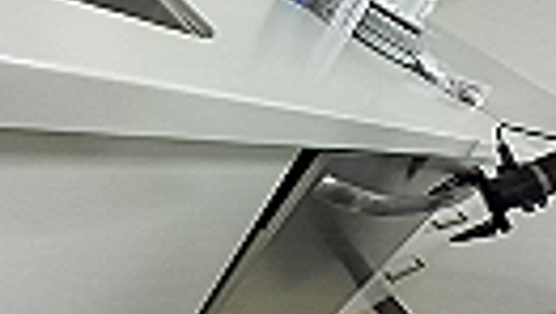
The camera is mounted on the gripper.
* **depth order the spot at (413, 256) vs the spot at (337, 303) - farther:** The spot at (413, 256).
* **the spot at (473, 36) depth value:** 1.33 m.
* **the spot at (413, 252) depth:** 1.20 m.
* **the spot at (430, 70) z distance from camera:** 1.14 m.
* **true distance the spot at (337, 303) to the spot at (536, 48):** 1.01 m.
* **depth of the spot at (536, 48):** 1.21 m.
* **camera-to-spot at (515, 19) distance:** 1.24 m.
